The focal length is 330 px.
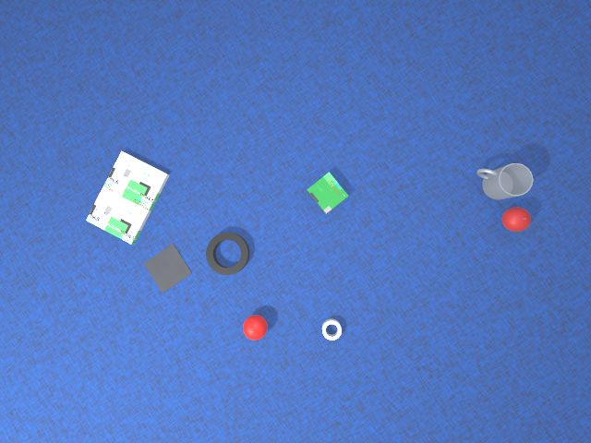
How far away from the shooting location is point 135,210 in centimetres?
91.3

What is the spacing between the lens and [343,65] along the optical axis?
2.986 ft

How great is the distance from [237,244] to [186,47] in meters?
0.585

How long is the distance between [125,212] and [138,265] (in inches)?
5.96

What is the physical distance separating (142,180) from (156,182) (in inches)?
1.59

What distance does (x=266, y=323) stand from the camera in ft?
2.816

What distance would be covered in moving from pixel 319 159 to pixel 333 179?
76mm

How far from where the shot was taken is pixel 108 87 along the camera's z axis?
95.2 centimetres

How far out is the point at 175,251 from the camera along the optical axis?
913 millimetres

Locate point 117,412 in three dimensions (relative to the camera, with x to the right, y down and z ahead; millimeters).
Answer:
(-490, 526, 904)

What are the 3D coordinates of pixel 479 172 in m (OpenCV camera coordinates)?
(0.464, -0.124, 0.825)

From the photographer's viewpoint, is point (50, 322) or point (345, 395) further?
point (50, 322)

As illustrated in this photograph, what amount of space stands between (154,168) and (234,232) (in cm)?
28.5

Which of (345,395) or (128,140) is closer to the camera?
(345,395)

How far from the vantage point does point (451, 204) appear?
0.873 meters

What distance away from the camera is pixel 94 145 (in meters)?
0.946

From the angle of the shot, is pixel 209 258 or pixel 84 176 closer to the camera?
pixel 209 258

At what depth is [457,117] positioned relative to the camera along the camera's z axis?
883 millimetres

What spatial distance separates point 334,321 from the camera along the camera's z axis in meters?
0.859

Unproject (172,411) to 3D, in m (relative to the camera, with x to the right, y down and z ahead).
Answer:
(-0.336, 0.517, 0.895)

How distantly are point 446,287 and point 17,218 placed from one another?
1.221 metres
